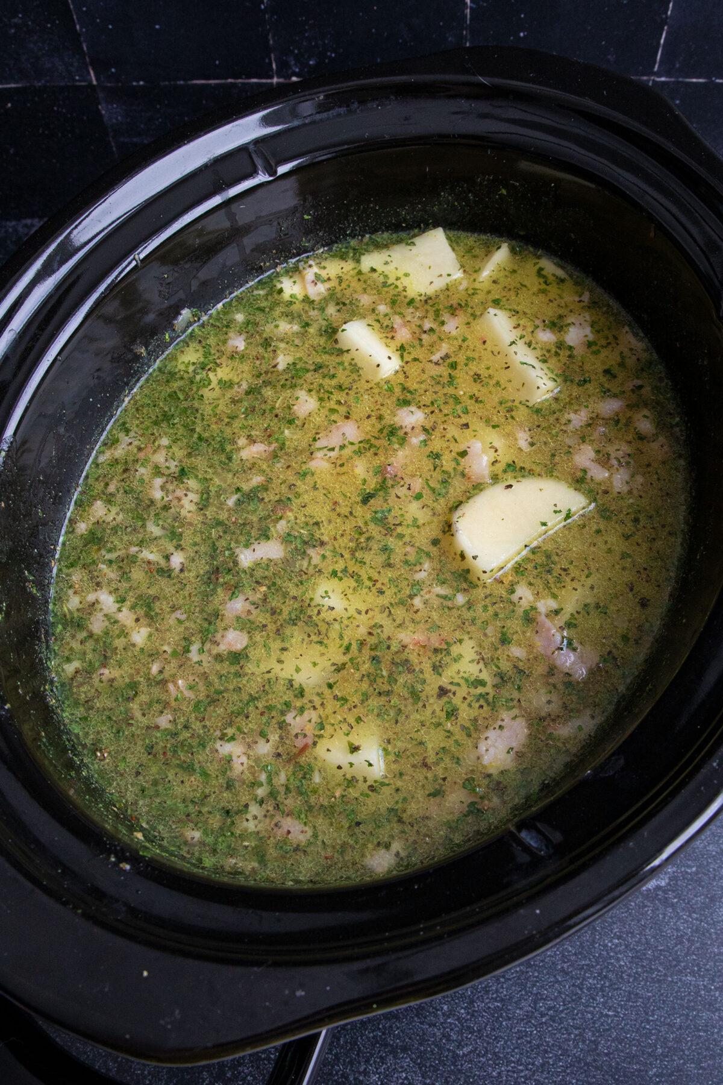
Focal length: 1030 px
1. Is the white potato slice at 512,521 in excess of 51 cm from the lens?
No.
2. Please compute the straight-line distance between the soup in pot at 366,560 and the white potato slice at 512,521.
Close to 5.5 cm.
3. Tell me how far it is between the surface at 324,255 and the surface at 118,692.
Straight line: 20.1 cm.
4. Can you measure the surface at 53,364 to the surface at 239,767?
Around 15.5 cm.
